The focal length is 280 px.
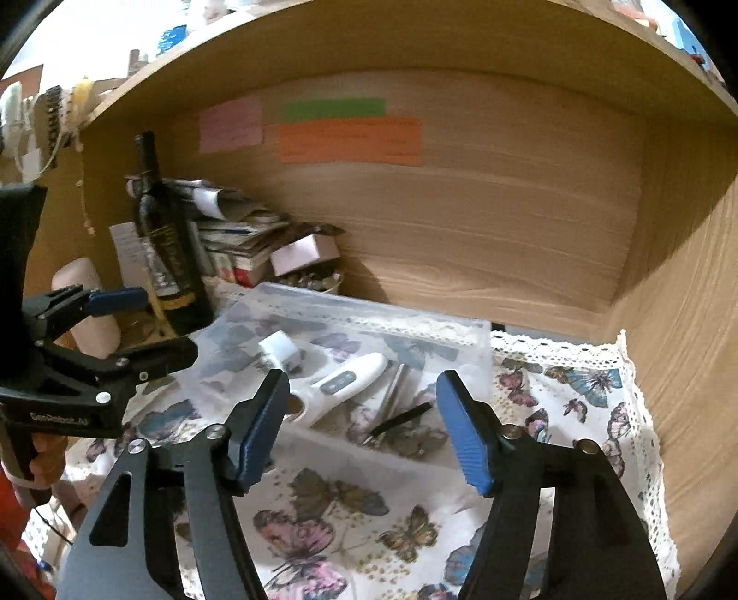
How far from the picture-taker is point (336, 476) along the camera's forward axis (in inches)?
7.99

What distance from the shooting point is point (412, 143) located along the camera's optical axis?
12.28 inches

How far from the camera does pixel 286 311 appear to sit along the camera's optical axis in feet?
1.173

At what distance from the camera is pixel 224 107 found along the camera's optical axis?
13.64 inches

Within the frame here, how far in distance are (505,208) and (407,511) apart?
0.346 m

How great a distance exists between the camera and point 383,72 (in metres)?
0.266

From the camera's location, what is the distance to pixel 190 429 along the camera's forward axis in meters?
0.227

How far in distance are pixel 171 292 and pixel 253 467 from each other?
0.338m

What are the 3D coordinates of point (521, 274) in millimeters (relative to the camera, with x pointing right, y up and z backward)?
(221, 44, -349)

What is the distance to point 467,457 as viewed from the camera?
2.98 inches

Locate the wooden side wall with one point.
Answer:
[683, 323]

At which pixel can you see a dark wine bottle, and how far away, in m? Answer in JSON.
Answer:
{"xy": [166, 240], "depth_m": 0.289}

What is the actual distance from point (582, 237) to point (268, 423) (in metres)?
0.405

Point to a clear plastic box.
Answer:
(461, 351)

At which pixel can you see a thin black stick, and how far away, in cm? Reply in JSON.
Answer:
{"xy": [401, 420], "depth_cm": 23.6}

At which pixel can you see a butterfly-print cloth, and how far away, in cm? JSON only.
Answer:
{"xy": [351, 522], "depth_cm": 16.9}

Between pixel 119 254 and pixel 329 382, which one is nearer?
pixel 329 382

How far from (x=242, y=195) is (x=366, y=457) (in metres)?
0.388

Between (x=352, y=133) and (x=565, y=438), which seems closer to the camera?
(x=565, y=438)

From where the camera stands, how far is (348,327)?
36.6 cm

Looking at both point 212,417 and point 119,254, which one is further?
point 119,254

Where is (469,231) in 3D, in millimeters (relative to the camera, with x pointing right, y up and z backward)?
(142, 98, -347)
